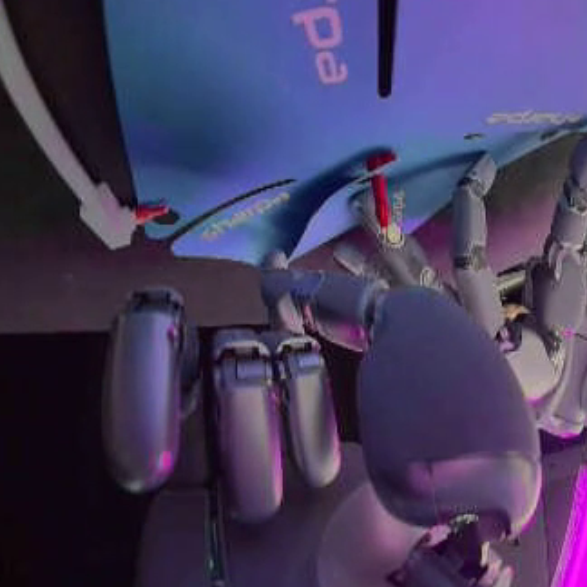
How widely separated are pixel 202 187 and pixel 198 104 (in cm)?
4.2

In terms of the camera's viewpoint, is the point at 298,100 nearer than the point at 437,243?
Yes

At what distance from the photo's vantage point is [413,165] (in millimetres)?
127

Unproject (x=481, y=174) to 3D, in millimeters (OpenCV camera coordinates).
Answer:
(121, -66, 124)

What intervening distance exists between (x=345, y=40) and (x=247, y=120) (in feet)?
0.142

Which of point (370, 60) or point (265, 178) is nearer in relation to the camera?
point (370, 60)

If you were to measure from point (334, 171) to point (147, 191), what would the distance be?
0.095 meters

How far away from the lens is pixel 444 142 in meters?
0.110

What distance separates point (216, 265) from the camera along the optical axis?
189mm

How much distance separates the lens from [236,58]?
0.213 feet

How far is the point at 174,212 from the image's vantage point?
0.413ft

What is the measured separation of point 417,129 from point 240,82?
0.277 ft

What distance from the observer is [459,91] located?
7.9 cm

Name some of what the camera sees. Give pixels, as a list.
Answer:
- white stick [33,104]
- small red pin [383,192]

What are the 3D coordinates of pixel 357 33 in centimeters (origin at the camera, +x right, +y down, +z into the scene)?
(1.7, -6.7, 6.0)

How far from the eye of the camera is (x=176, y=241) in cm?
14.9

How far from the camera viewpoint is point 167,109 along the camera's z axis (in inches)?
2.93

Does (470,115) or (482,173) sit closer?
(470,115)
